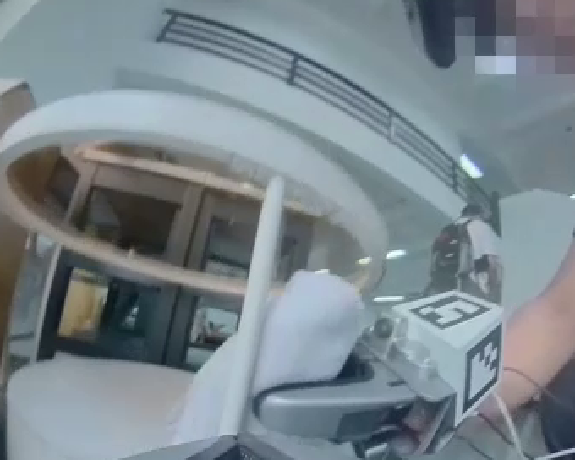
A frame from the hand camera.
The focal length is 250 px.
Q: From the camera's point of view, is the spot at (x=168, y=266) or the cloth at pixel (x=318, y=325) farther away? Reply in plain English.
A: Given the cloth at pixel (x=318, y=325) and the spot at (x=168, y=266), the farther one from the lens is the spot at (x=168, y=266).
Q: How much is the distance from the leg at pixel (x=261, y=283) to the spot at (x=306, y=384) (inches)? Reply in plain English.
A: The leg at pixel (x=261, y=283) and the spot at (x=306, y=384) sit about 2.8 in from each other.
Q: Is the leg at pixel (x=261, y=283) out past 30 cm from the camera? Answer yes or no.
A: No.
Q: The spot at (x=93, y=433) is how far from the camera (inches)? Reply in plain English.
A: Looking through the camera, the spot at (x=93, y=433) is about 5.7 in away.
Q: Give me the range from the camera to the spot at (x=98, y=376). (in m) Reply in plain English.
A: Measured from the camera, the spot at (x=98, y=376) is 0.309 m away.
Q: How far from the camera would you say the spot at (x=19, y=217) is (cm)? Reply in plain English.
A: In this image, the depth of the spot at (x=19, y=217) is roughly 27.7 cm.
